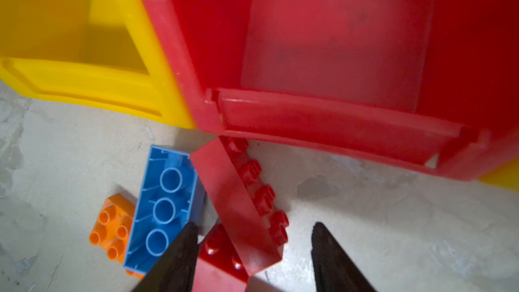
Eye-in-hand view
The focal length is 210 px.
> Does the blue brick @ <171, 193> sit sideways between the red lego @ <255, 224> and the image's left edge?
yes
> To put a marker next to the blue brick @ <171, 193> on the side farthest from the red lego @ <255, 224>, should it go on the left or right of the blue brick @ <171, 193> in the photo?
left
